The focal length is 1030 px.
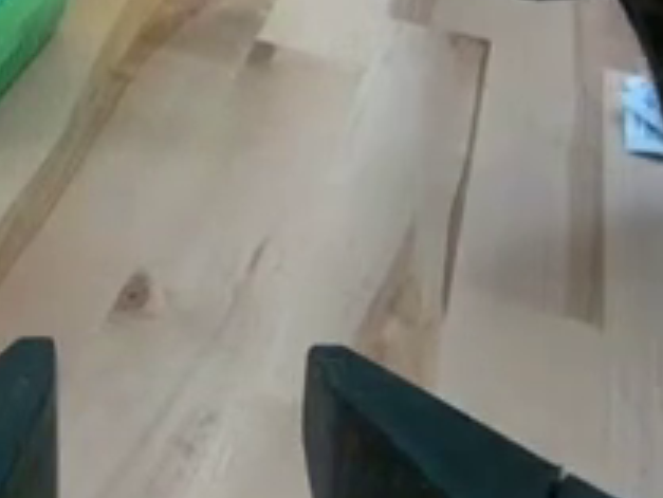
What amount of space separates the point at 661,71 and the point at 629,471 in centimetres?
13.6

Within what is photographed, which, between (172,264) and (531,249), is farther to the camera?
(531,249)

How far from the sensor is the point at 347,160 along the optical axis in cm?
35.8

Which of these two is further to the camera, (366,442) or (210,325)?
(210,325)

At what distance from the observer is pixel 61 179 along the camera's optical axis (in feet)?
1.051

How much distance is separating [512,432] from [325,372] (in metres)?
0.188

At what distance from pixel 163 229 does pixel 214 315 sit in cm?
3.8

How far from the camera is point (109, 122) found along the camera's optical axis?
34.8 centimetres

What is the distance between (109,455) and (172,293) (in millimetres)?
60

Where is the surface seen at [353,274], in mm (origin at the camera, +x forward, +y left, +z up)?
(315, -5, -7)

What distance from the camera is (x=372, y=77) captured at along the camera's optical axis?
0.401 metres

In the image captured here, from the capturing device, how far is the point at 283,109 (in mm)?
374

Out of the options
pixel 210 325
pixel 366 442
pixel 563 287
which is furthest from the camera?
pixel 563 287

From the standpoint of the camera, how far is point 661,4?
0.314m

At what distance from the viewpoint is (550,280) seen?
0.331 m

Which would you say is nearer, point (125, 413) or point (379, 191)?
point (125, 413)

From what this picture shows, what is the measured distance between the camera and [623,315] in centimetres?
32.6

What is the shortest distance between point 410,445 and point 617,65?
383 millimetres

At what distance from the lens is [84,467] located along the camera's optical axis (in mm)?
242

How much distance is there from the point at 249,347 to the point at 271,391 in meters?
0.016

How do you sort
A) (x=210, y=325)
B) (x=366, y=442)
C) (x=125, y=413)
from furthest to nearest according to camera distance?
(x=210, y=325) > (x=125, y=413) > (x=366, y=442)

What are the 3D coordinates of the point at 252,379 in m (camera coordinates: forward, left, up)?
(0.275, 0.022, -0.034)

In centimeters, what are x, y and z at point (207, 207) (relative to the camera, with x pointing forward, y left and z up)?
(32.4, 4.0, 1.3)
